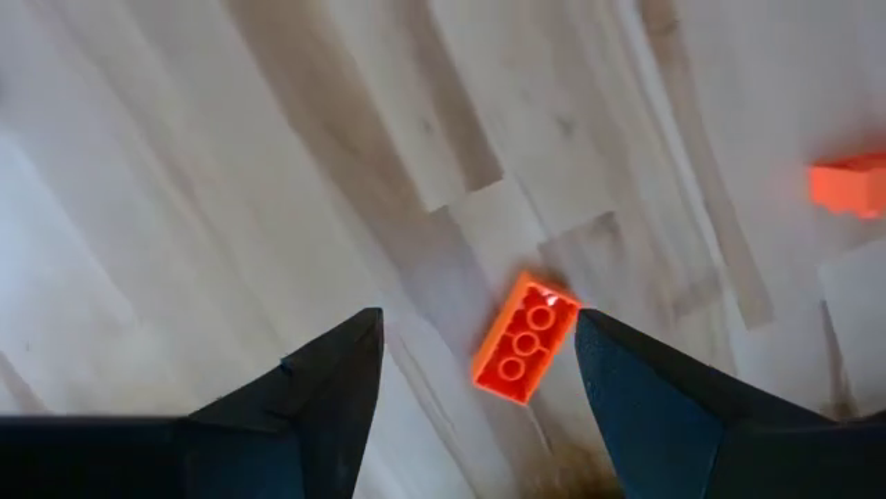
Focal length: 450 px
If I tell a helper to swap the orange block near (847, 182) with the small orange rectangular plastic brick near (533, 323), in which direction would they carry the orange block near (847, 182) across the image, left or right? left
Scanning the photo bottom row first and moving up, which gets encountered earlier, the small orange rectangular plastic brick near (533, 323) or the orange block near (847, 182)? the small orange rectangular plastic brick
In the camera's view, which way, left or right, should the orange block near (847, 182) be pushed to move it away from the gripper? right
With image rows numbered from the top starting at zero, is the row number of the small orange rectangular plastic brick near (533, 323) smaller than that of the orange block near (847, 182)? no
